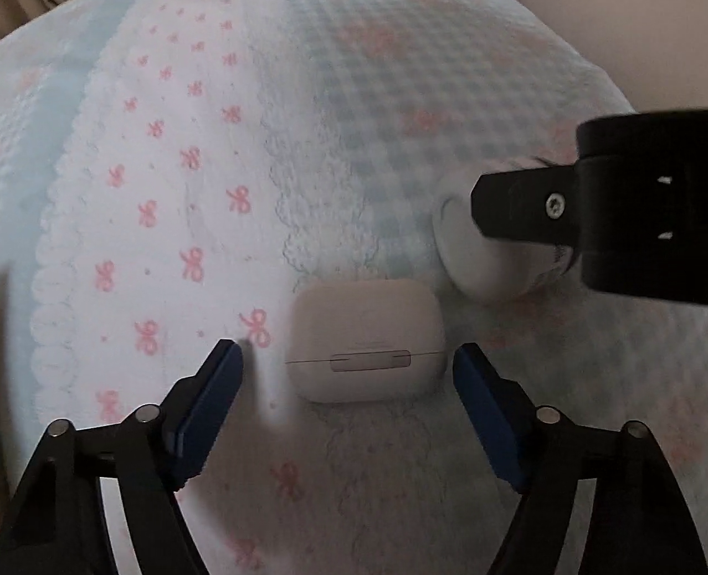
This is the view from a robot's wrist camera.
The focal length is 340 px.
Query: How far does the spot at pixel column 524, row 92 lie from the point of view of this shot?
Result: Seen from the camera, the spot at pixel column 524, row 92 lies at a depth of 191 millimeters.
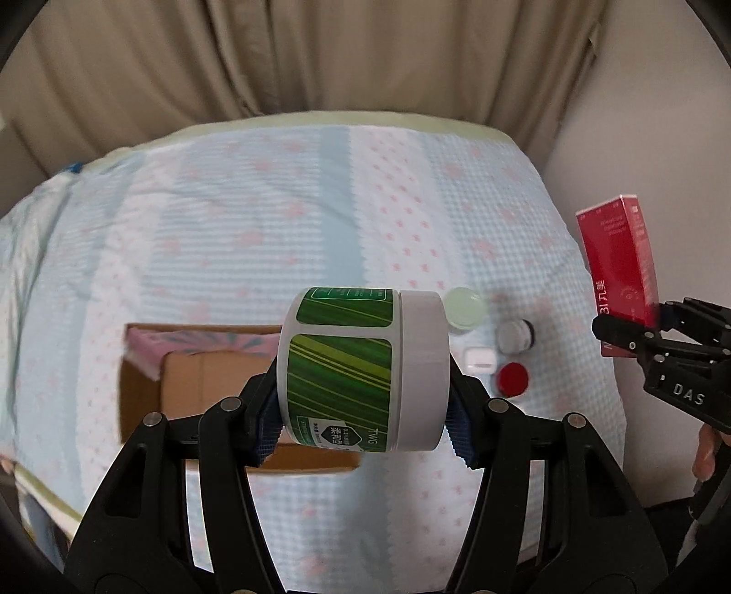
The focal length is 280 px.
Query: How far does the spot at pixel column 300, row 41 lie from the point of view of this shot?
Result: Seen from the camera, the spot at pixel column 300, row 41 lies at a depth of 528 millimeters.
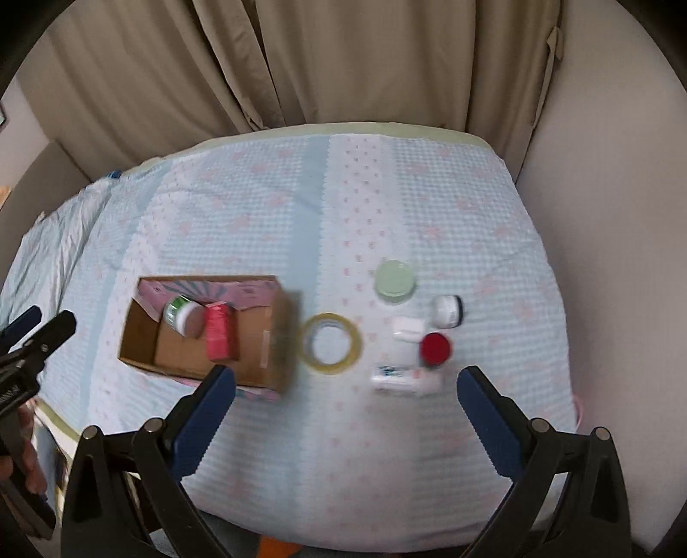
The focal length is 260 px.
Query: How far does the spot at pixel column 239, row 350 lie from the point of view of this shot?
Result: Seen from the camera, the spot at pixel column 239, row 350 lies at a depth of 444 millimeters.
